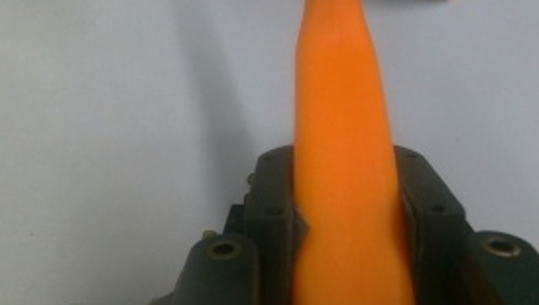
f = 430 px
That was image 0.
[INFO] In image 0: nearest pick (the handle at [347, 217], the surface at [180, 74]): handle at [347, 217]
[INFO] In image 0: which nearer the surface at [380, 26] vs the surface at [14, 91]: surface at [14, 91]
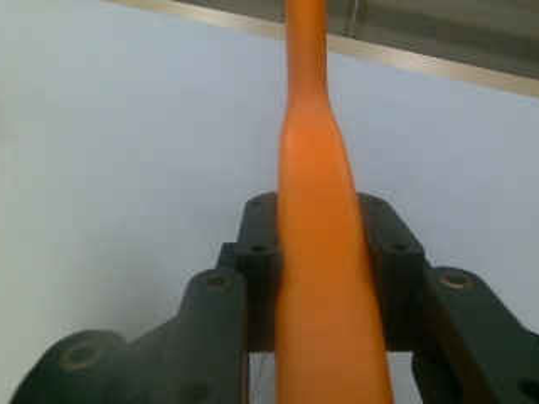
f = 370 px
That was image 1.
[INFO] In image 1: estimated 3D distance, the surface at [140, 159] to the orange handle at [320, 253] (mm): 167
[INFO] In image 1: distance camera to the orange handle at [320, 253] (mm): 86
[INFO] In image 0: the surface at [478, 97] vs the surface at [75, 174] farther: surface at [478, 97]
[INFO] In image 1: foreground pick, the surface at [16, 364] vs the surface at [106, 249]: surface at [16, 364]
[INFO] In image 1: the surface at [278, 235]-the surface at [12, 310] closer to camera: surface at [278, 235]
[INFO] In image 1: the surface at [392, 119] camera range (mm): 276
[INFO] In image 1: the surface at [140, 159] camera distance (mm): 222
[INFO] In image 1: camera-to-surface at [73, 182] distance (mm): 204
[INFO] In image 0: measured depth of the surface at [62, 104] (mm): 181
